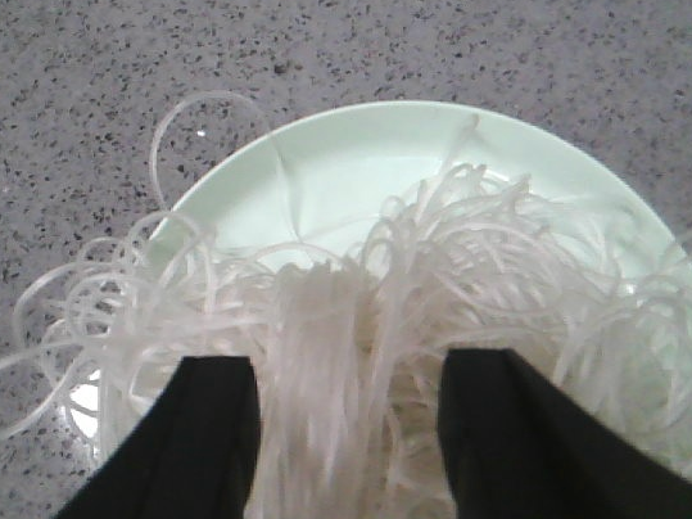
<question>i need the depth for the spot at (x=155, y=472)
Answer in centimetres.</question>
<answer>8.2 cm</answer>
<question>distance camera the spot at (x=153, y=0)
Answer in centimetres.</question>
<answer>25.5 cm</answer>
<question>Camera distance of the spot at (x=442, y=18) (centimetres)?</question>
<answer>25.0 cm</answer>
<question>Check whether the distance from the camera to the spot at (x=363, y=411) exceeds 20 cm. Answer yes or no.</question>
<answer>no</answer>
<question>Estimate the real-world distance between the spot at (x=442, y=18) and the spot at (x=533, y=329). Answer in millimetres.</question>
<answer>140 mm</answer>
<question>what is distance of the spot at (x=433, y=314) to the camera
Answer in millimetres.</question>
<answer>159 mm</answer>
